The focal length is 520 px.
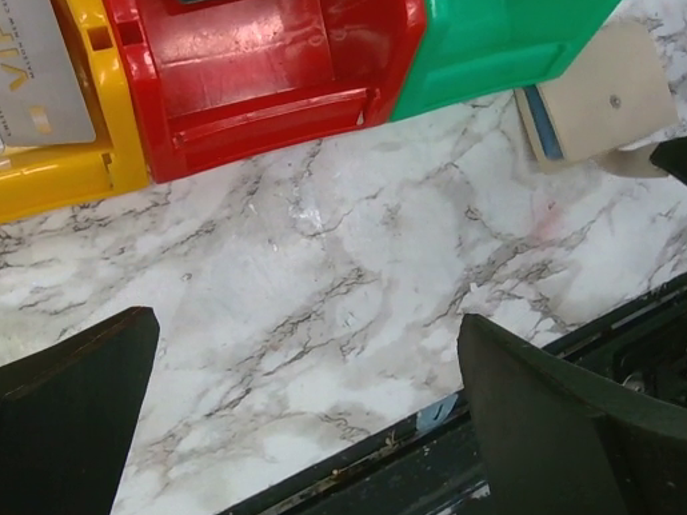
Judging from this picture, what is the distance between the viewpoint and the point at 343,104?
0.806ft

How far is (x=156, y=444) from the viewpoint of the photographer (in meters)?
0.29

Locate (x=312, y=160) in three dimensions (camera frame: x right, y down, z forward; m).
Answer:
(-0.017, -0.054, 0.292)

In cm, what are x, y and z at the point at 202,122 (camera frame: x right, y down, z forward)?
(-6.1, -5.8, 22.2)

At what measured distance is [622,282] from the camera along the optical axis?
42.8 cm

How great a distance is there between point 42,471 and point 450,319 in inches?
11.75

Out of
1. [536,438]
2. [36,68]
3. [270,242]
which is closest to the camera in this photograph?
[536,438]

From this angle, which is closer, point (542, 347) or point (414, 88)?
point (414, 88)

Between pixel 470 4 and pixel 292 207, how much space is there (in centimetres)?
15.7

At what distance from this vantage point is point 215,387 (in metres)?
0.30

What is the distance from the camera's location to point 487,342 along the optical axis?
12.5 cm

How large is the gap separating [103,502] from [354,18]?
22.1cm

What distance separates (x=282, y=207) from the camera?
0.954 ft

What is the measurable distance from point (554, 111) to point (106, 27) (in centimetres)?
26.3

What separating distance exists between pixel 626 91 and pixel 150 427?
0.36 m

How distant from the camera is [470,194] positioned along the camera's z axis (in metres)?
0.34

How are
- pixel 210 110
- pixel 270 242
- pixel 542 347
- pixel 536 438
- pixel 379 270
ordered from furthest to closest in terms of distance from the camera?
pixel 542 347
pixel 379 270
pixel 270 242
pixel 210 110
pixel 536 438

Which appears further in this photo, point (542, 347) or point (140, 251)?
point (542, 347)

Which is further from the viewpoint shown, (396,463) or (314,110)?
(396,463)

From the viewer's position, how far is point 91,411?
10.8 centimetres

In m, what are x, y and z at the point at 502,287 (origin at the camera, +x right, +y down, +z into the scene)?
(0.112, 0.021, 0.374)

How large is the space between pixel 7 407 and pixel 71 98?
16.0 centimetres

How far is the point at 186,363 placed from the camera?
28.7cm
